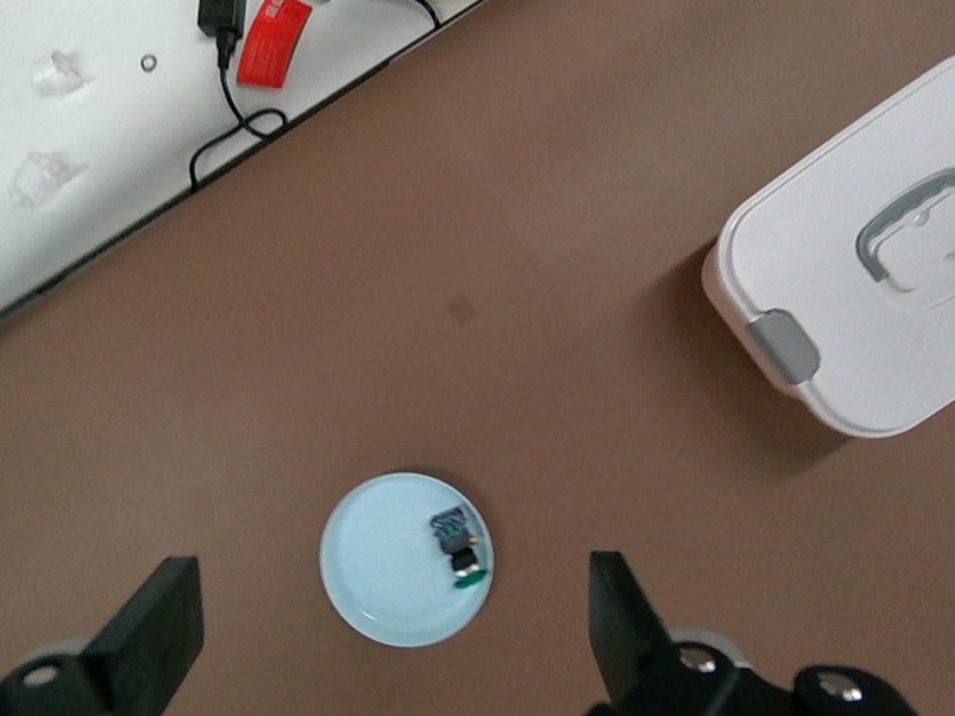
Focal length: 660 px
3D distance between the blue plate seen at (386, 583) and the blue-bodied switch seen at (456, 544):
9.7 cm
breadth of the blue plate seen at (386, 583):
18.6 cm
